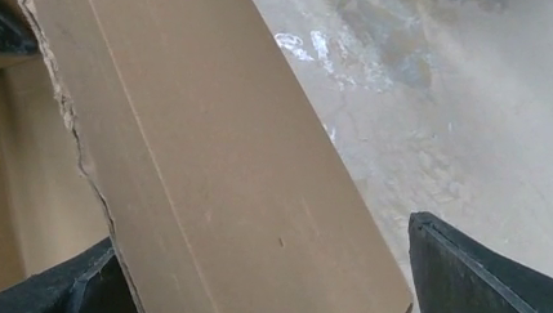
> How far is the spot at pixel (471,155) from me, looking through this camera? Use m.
0.375
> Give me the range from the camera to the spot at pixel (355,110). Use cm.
38.8
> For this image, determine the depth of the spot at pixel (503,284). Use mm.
86
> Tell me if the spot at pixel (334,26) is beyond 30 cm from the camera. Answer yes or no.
yes
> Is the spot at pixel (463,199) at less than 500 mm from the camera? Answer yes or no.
yes
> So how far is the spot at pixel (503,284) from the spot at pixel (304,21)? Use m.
0.339
